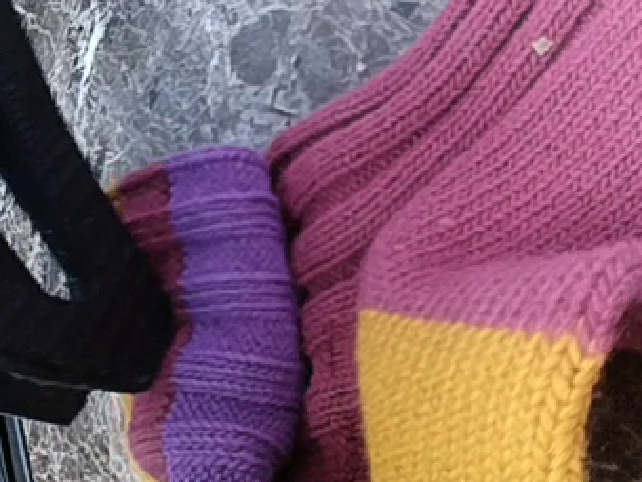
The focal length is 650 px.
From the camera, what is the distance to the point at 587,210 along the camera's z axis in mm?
65

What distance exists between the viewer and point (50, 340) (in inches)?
3.01

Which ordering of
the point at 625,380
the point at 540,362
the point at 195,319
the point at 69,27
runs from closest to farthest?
the point at 540,362 < the point at 625,380 < the point at 195,319 < the point at 69,27

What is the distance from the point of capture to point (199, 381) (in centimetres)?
8.5

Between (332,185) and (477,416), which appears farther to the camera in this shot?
(332,185)

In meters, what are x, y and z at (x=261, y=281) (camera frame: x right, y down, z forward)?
(-0.008, 0.006, 0.090)

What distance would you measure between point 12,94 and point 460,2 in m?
0.060

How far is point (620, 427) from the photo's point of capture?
69 millimetres

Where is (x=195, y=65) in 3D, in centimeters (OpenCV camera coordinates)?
(-2.7, -3.9, 13.8)

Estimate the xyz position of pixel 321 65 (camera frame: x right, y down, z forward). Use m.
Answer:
(0.000, -0.030, 0.111)

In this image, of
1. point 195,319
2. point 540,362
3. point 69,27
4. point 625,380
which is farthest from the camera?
point 69,27

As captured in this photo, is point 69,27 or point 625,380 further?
point 69,27

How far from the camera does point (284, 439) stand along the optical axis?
86 mm

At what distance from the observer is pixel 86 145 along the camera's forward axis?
0.169 m

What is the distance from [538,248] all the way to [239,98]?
7.6 centimetres

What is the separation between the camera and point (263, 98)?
0.121 meters

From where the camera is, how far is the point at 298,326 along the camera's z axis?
0.091 meters

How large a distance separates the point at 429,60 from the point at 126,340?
55mm

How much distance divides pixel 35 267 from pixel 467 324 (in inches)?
6.27

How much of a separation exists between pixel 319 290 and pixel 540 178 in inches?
1.43

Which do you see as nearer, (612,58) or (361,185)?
(612,58)

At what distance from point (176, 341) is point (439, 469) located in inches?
1.84

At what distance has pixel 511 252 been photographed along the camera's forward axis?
69 millimetres
